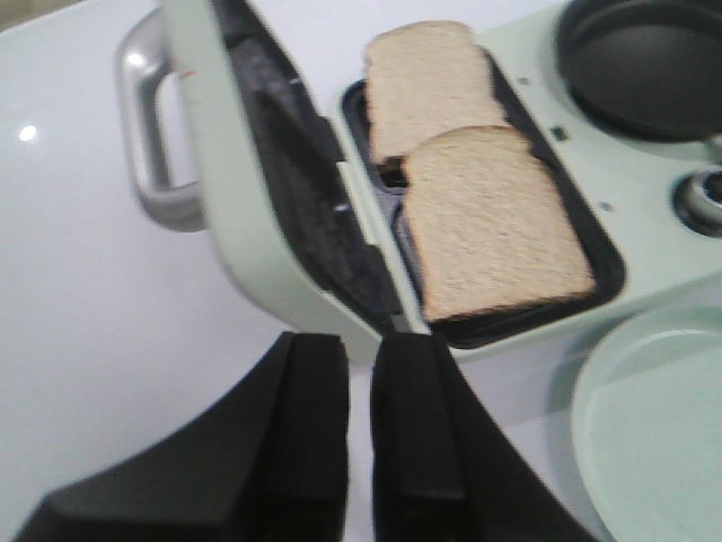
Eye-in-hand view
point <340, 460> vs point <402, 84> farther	point <402, 84>
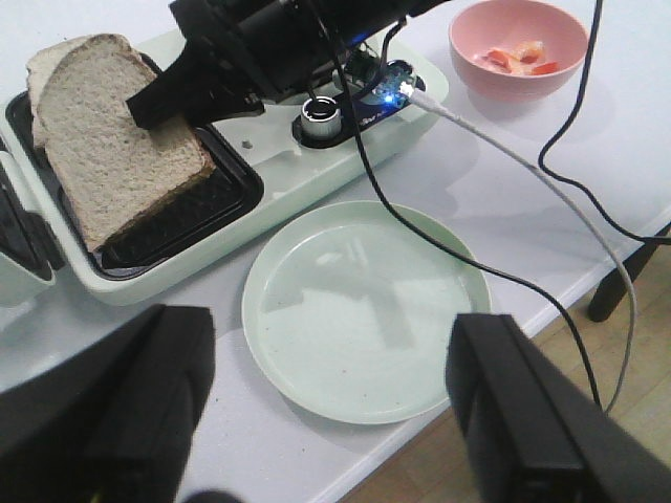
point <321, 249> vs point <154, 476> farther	point <321, 249>
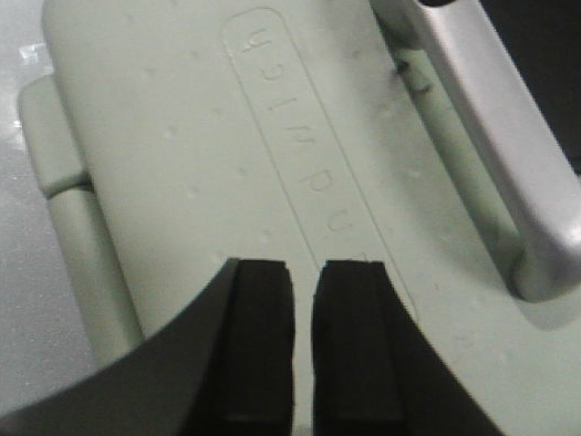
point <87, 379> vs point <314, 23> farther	point <314, 23>
